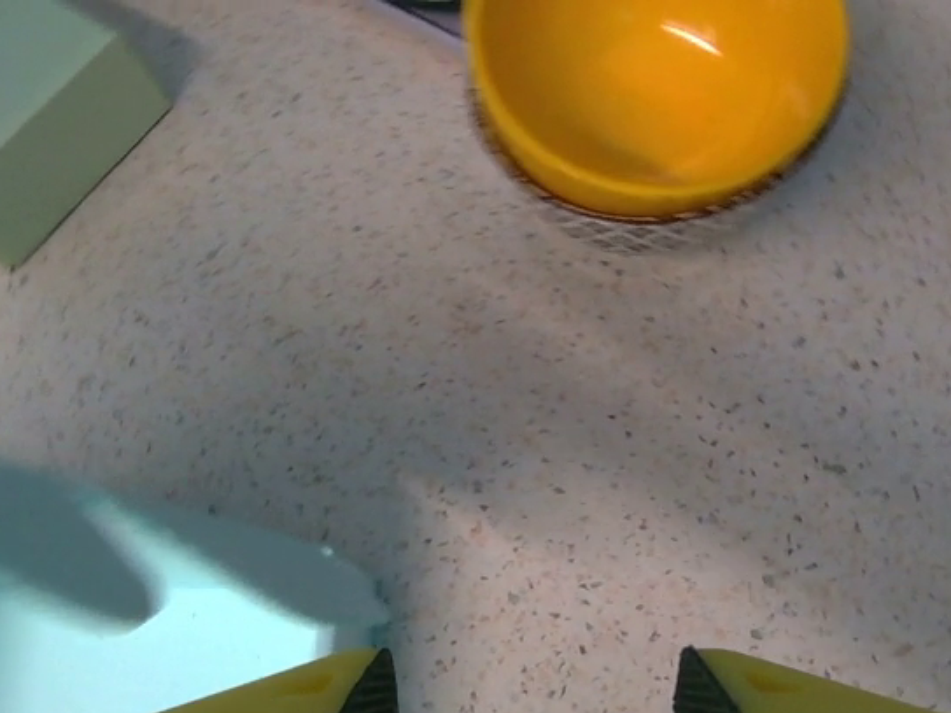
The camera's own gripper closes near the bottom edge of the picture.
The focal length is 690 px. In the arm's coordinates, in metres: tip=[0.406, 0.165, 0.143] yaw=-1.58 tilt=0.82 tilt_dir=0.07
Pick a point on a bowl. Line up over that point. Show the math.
Bowl: at (641, 109)
Spot straight below the gripper: (568, 682)
Gap right in the image ~ 0.030 m
Gap up in the image ~ 0.178 m
Image right, in the arm's axes = (cos(yaw), sin(yaw)) = (cos(-1.58), sin(-1.58)) = (-0.009, -1.000)
Image up, in the arm's axes = (-sin(yaw), cos(yaw)) = (1.000, -0.009)
Move = gap right * image right + gap up * image up = 0.030 * (-0.009, -1.000) + 0.178 * (1.000, -0.009) = (0.178, -0.032) m
Target = tip + move = (0.406, 0.165) + (0.178, -0.032) = (0.584, 0.133) m
Length of the move = sqrt(0.178**2 + (-0.032)**2) = 0.181 m
Already lined up (within 0.02 m)? 0.181 >= 0.02, so no
